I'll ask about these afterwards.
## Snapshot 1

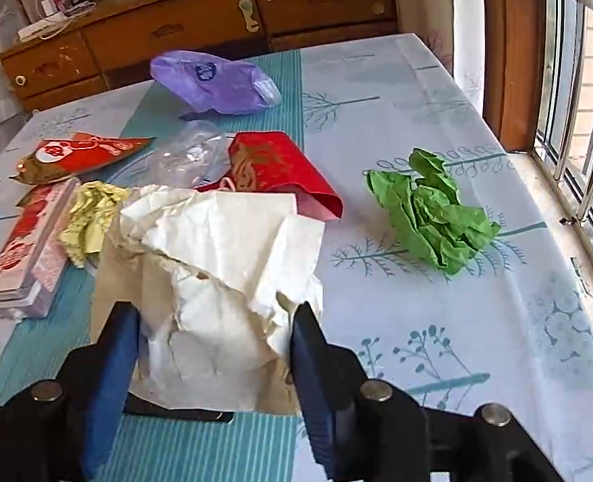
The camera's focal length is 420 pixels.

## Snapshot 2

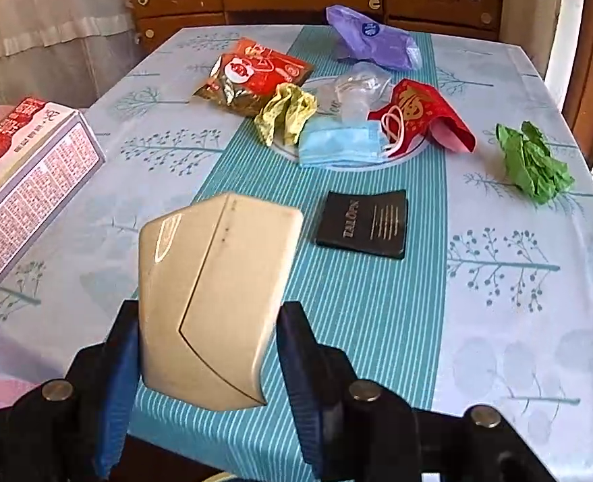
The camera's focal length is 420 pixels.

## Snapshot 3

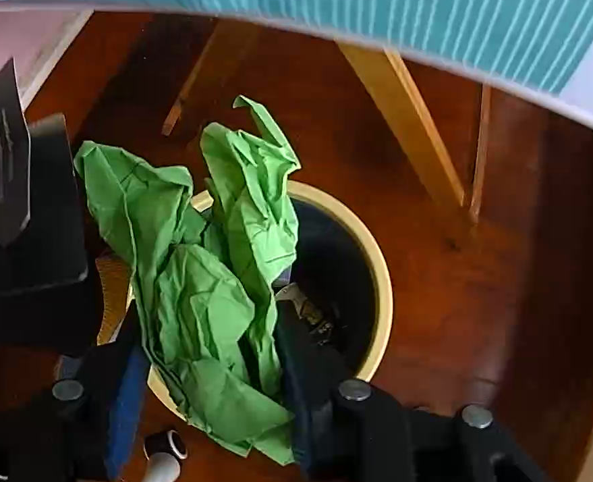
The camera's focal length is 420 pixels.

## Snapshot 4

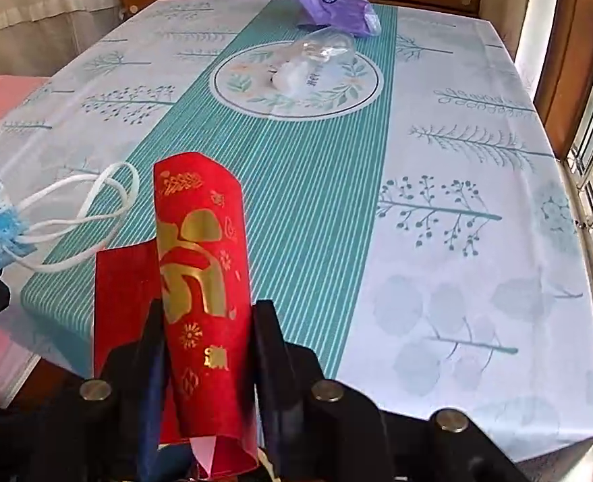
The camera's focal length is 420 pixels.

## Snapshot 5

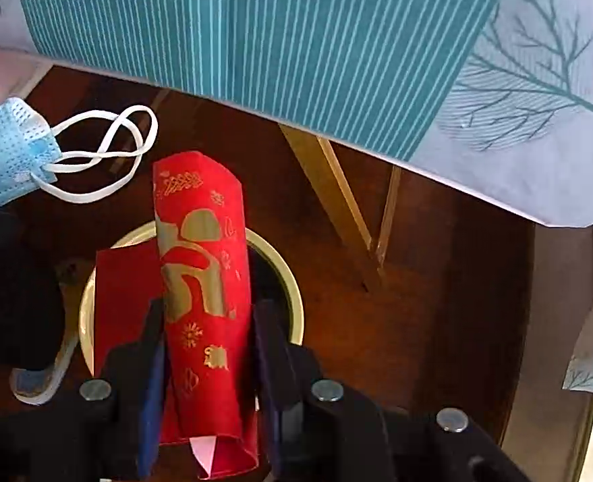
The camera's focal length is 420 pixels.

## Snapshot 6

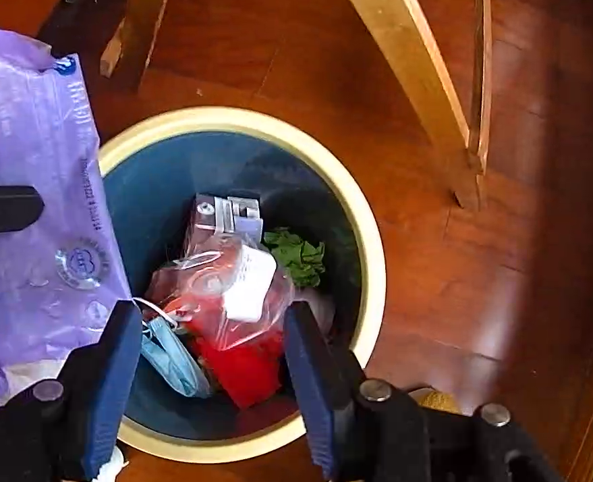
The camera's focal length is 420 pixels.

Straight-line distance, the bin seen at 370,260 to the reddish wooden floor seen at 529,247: 38.0 cm.
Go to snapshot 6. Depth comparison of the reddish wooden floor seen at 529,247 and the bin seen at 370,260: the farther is the reddish wooden floor.
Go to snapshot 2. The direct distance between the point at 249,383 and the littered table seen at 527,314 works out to 26.9 cm.
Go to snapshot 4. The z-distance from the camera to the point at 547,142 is 39.7 cm.
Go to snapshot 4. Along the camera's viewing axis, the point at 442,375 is 24.4 cm out.
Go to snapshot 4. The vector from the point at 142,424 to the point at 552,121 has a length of 111.6 cm.
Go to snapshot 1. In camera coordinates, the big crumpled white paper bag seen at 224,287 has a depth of 10.4 cm.
